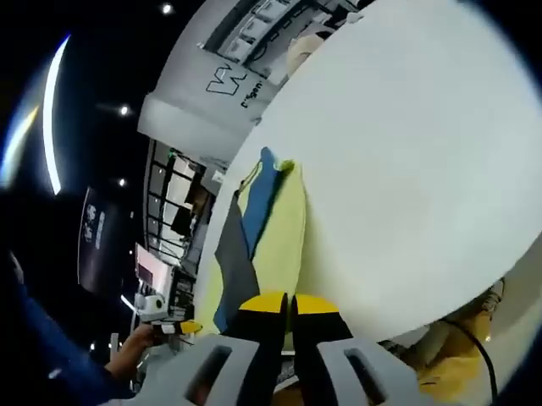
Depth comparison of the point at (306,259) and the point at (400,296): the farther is the point at (306,259).
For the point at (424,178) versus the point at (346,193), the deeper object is the point at (346,193).
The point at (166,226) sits 454.2 cm from the camera.
